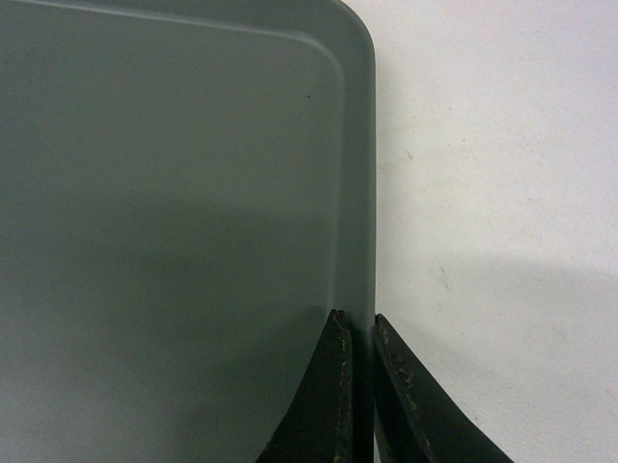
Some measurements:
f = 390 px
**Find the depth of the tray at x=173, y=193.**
~4.7 in.

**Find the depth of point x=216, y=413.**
~3.7 in.

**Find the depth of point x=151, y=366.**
~3.8 in.

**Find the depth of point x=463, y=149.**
~5.7 in.

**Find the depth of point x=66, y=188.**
~4.4 in.

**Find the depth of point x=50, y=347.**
~3.7 in.

